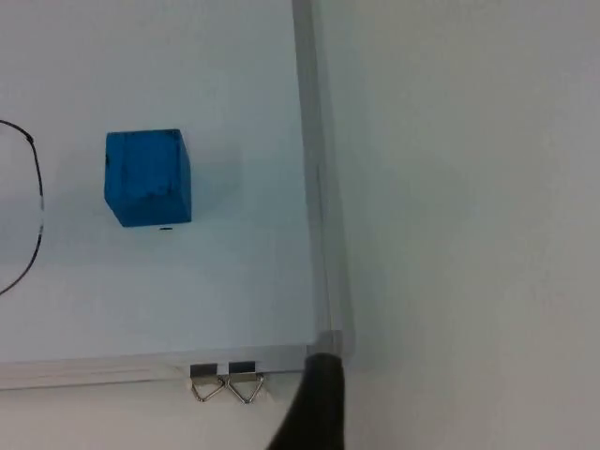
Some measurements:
[request] Across, is the blue cube bigger than 10cm?
[reply] nope
